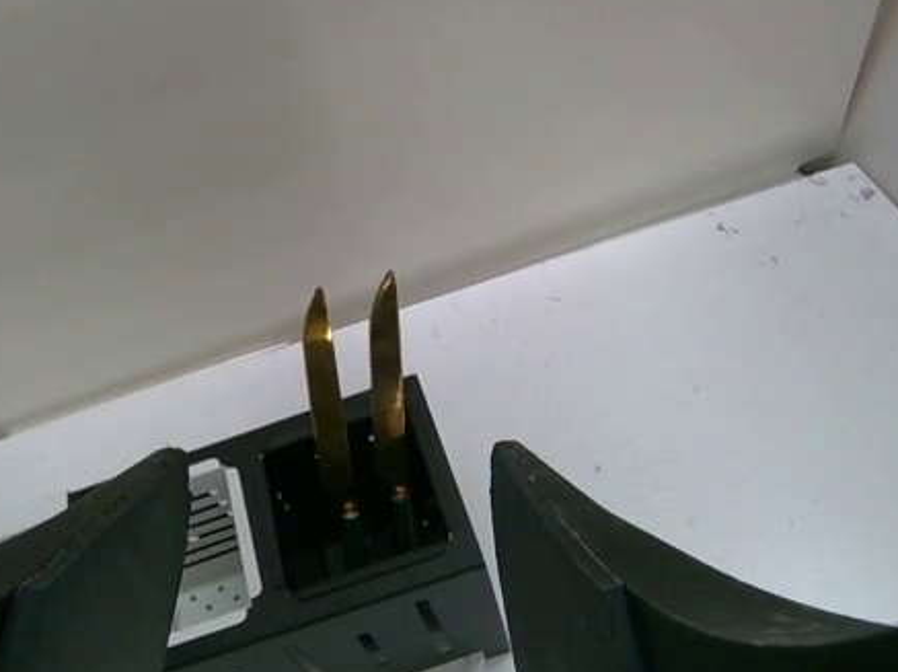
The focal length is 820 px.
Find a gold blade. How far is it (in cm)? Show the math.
Location: (319, 352)
Edge pixels: (311, 300), (339, 499)
Size in pixels = sqrt((339 - 311)**2 + (499 - 300)**2) = 201 px
Physical size ~ 10.1 cm
Depth = focal length * physical size / size in pixels = 820 * 10.1 / 201 = 41.2 cm
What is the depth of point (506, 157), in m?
0.532
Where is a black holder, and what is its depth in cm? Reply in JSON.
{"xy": [356, 613], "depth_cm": 34.4}
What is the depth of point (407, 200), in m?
0.539
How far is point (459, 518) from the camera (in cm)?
35.2
